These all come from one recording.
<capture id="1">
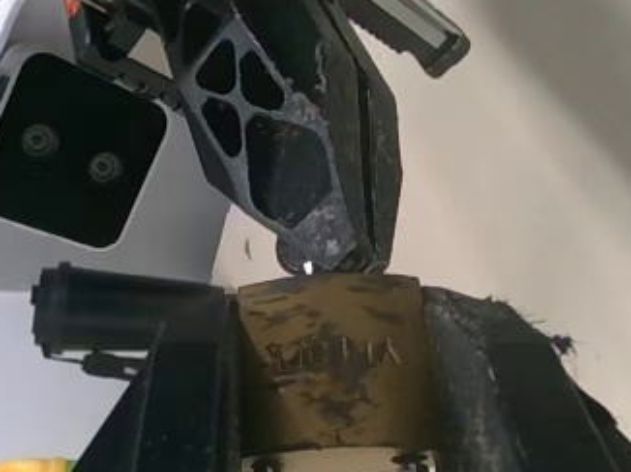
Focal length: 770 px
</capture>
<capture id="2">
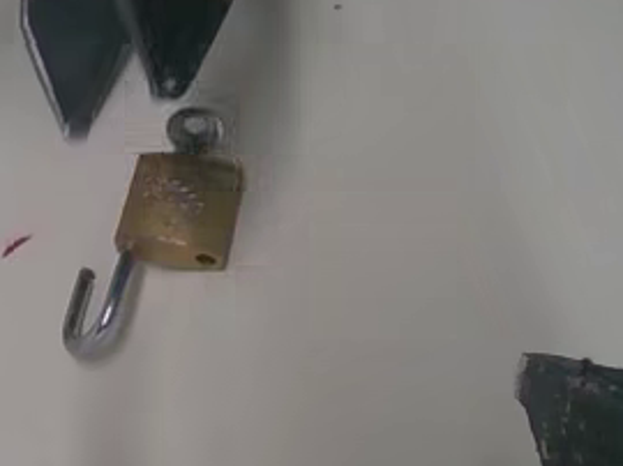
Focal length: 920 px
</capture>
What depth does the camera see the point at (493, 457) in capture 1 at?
The camera sees the point at (493, 457) in capture 1 at a depth of 7.1 cm.
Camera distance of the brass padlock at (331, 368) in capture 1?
In camera coordinates, the brass padlock at (331, 368) in capture 1 has a depth of 8.9 cm.
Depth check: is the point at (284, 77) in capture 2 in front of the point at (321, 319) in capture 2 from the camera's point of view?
No
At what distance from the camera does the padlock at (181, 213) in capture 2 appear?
The padlock at (181, 213) in capture 2 has a depth from the camera of 18.6 cm.
